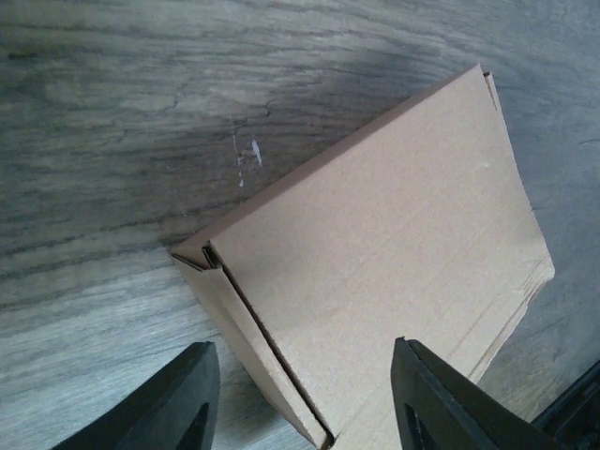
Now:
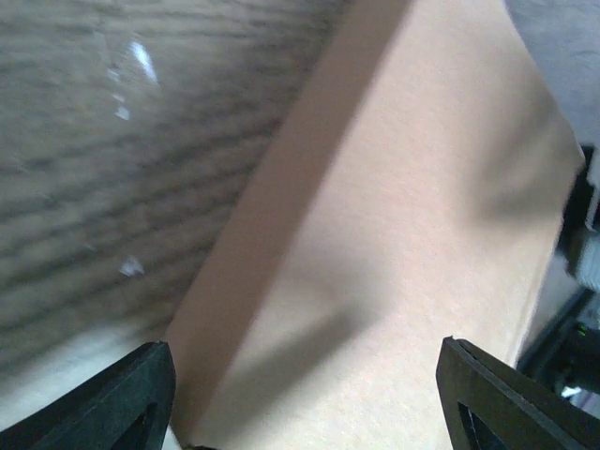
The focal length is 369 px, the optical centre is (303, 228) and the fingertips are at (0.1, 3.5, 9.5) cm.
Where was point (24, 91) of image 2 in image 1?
[192, 169]
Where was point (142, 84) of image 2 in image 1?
[253, 165]
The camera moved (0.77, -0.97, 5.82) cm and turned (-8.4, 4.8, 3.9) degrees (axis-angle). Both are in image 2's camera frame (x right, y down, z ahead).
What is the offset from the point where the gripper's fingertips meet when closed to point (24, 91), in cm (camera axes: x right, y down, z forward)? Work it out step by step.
In image 1: (192, 169)
Lens distortion: small
Without the rotation = (192, 169) rotated by (8.4, -4.8, -3.9) degrees = (147, 118)
Parallax in x = 147 - 24 = 123 px
Pixels from centre = 147 - 303 = -156 px
Depth = (focal length * move right - pixels from centre * move ahead) / parallax = (369 * 0.77 - (-156) * 5.82) / 123 = (284.13 - (-907.92)) / 123 = 1192.05 / 123 = 9.7 cm
Right of the camera = (x - centre x) * depth / focal length = (24 - 303) * 9.7 / 369 = -7.3 cm
Down from the camera = (y - centre y) * depth / focal length = (91 - 228) * 9.7 / 369 = -3.6 cm
From the fingertips = (right, down, depth) - fingertips = (-7.3, -3.6, 9.7) - (0.1, 3.5, 9.5) = (-7.4, -7.1, 0.2) cm
Would closing now pinch that exact spot? no
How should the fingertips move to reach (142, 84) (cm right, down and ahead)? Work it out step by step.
In image 1: (253, 165)
Lens distortion: small
Without the rotation = (253, 165) rotated by (8.4, -4.8, -3.9) degrees = (212, 111)
Parallax in x = 212 - 142 = 70 px
Pixels from centre = 212 - 303 = -91 px
Depth = (focal length * move right - pixels from centre * move ahead) / parallax = (369 * 0.77 - (-91) * 5.82) / 70 = (284.13 - (-529.62)) / 70 = 813.75 / 70 = 11.6 cm
Right of the camera = (x - centre x) * depth / focal length = (142 - 303) * 11.6 / 369 = -5.1 cm
Down from the camera = (y - centre y) * depth / focal length = (84 - 228) * 11.6 / 369 = -4.5 cm
From the fingertips = (right, down, depth) - fingertips = (-5.1, -4.5, 11.6) - (0.1, 3.5, 9.5) = (-5.2, -8.0, 2.1) cm
Would closing now pinch that exact spot? no
